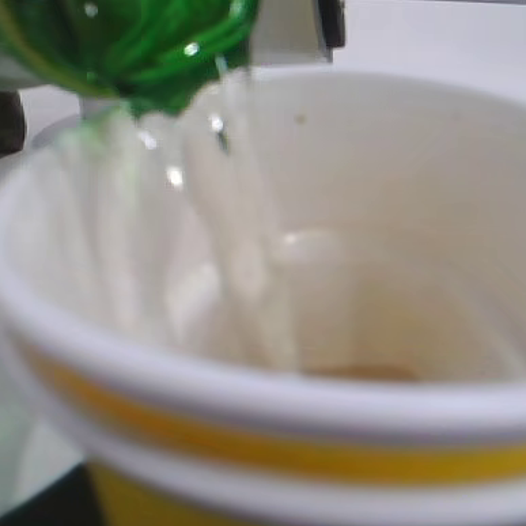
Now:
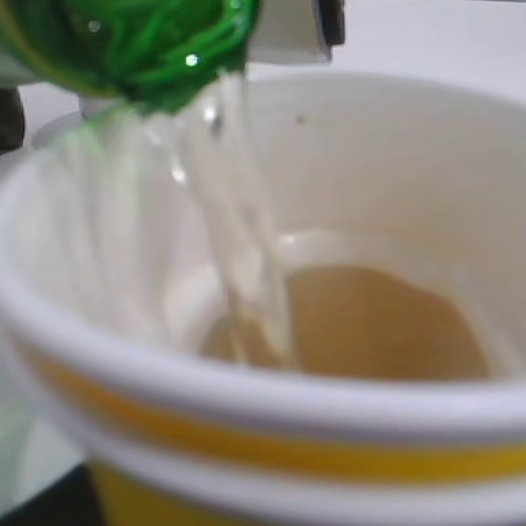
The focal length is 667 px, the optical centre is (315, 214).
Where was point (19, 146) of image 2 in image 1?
[20, 149]
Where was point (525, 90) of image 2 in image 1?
[524, 91]
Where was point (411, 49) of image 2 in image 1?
[410, 51]
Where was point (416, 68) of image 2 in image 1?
[416, 70]
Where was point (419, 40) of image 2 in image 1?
[419, 42]
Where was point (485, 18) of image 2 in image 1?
[485, 20]
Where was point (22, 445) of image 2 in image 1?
[23, 444]
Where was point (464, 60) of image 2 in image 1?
[463, 62]
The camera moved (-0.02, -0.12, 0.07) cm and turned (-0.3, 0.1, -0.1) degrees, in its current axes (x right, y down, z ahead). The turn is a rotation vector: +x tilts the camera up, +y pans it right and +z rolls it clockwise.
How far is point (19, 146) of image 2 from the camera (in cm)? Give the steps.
Match in image 1: (20, 149)
Lens distortion: small
Corrected for the turn = (20, 149) rotated by (0.3, -0.1, 0.1) degrees = (19, 145)
Shift in y = 145 - 146 = -1 px, too small to triangulate
Depth by eye ~ 35.8 cm
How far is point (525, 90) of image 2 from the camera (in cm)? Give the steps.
Match in image 1: (524, 91)
Lens distortion: small
Corrected for the turn = (524, 91) rotated by (0.3, -0.1, 0.1) degrees = (523, 88)
Shift in x = 523 - 525 = -2 px, too small to triangulate
Depth by eye ~ 40.8 cm
